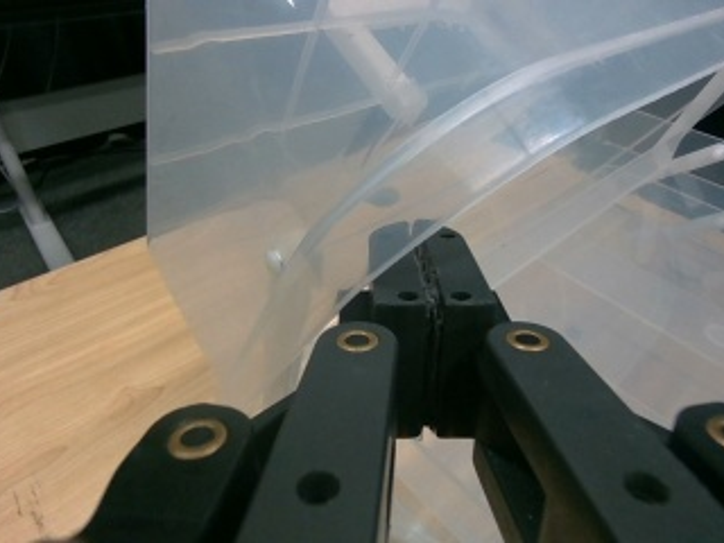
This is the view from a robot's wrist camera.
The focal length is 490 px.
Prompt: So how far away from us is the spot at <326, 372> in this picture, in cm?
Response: 7.0 cm

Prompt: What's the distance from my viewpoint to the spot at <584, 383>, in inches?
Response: 2.6 in

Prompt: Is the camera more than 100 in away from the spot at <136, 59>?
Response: no

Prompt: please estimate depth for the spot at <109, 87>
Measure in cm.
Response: 154.3 cm

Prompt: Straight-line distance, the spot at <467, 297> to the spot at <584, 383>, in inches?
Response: 1.1 in

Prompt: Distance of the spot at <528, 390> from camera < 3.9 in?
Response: yes

